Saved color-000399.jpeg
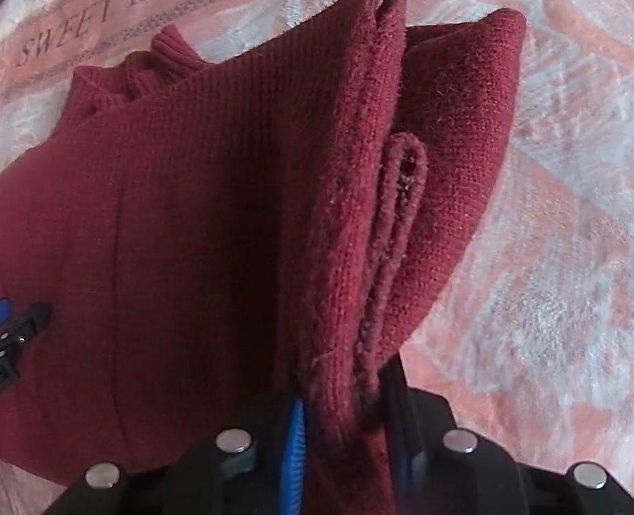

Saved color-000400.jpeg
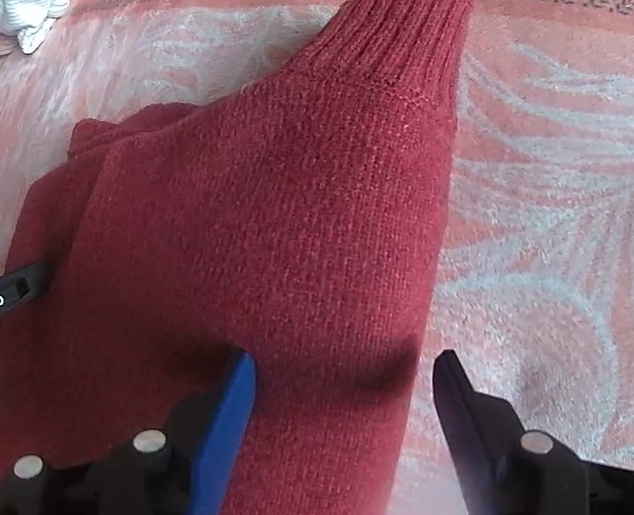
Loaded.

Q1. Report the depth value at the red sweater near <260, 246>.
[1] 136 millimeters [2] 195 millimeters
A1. 1

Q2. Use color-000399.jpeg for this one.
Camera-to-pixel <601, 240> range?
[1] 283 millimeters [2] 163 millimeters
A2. 2

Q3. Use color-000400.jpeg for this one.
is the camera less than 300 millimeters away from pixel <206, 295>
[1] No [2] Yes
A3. 2

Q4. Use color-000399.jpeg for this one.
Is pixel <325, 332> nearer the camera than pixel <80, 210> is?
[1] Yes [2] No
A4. 1

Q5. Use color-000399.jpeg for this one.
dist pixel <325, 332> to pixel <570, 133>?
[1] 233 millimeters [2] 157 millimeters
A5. 2

